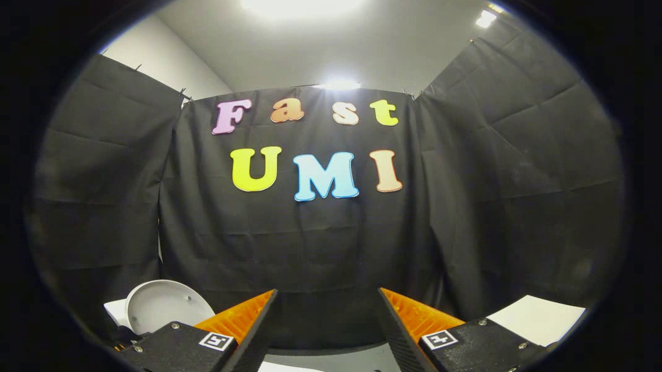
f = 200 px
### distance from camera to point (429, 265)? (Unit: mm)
968

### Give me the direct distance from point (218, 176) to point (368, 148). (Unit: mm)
949

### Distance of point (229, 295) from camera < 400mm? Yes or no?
No

